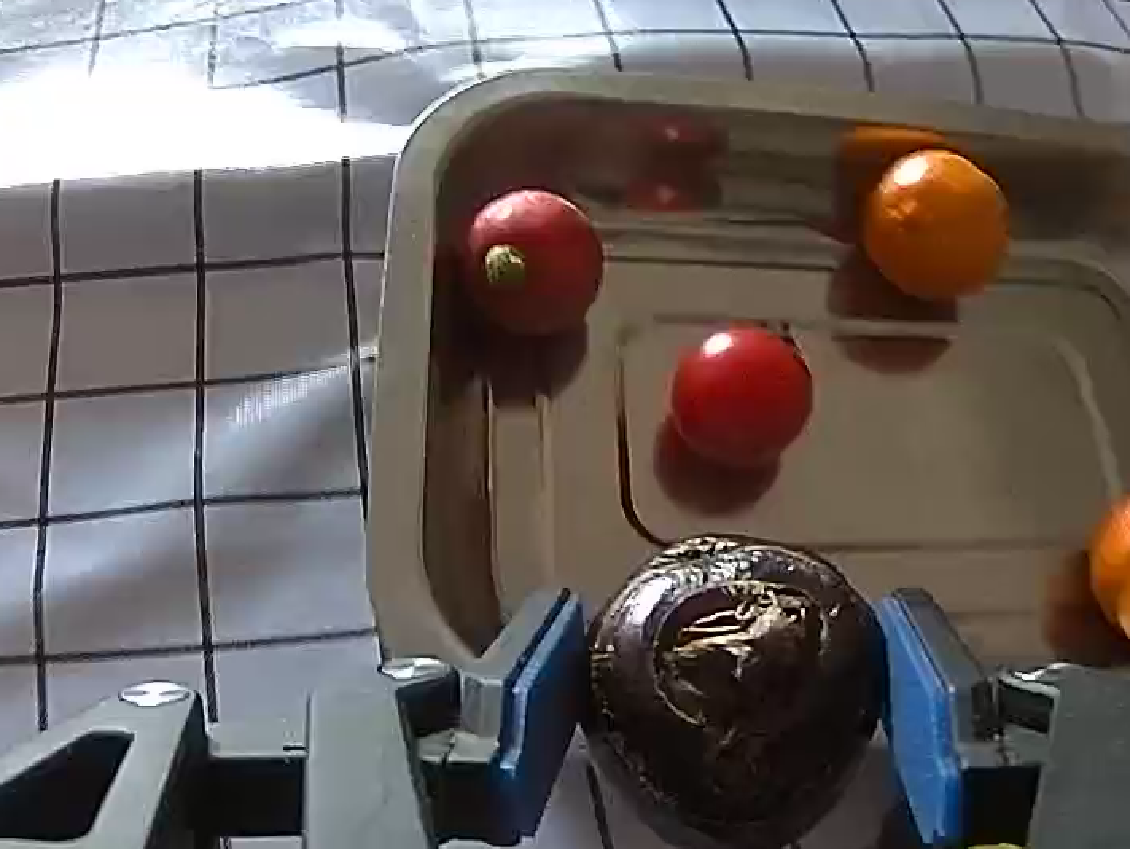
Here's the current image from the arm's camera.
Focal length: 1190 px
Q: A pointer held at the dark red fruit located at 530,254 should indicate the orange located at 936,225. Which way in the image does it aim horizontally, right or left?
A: right
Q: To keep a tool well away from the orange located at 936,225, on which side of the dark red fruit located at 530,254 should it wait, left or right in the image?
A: left
